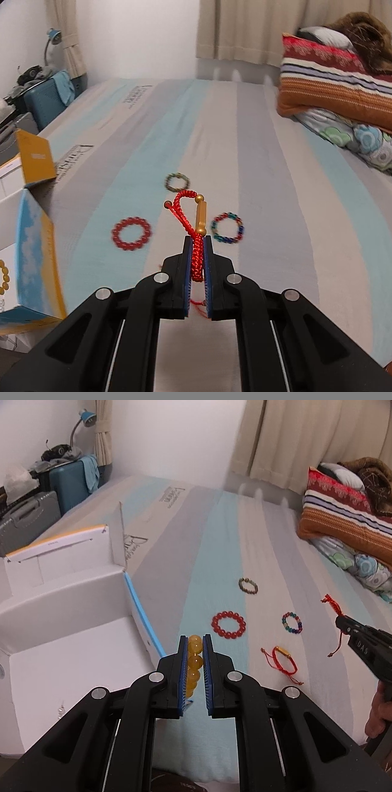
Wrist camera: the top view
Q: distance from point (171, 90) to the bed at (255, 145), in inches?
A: Looks like 23.5 in.
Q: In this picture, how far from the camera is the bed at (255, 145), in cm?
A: 54.3 cm, roughly.
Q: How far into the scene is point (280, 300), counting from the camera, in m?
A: That's 0.060 m.
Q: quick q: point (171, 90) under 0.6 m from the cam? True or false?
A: False.
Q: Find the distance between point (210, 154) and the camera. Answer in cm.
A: Depth: 50.4 cm.
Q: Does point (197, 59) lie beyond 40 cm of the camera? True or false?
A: True.
